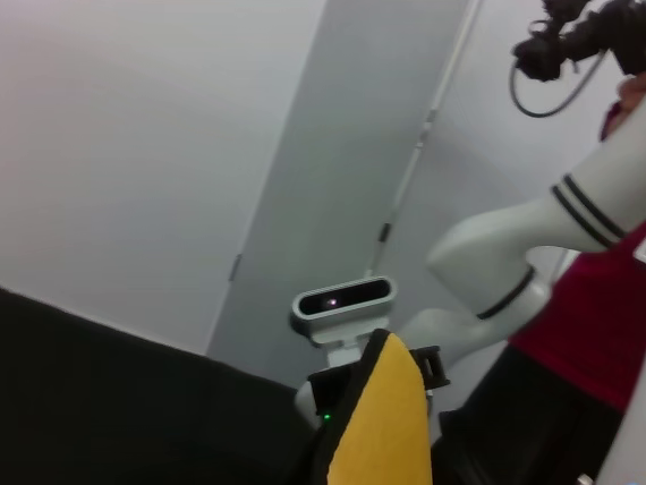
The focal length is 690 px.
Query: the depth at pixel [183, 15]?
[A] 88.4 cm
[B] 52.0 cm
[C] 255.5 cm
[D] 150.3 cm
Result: A
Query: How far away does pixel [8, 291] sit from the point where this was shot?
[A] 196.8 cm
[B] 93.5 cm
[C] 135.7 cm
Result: B
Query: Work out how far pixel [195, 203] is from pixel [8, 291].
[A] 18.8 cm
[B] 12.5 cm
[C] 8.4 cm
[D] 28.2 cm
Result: D
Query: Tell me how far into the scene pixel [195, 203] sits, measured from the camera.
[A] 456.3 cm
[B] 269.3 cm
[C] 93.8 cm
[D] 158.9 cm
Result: C
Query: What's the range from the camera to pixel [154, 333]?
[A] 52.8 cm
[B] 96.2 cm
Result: B
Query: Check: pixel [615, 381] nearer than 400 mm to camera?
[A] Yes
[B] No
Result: B
